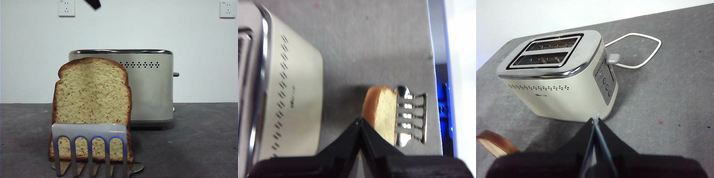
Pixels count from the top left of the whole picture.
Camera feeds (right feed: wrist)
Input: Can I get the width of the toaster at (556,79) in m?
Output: 0.279
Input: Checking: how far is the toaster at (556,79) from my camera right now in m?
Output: 0.308
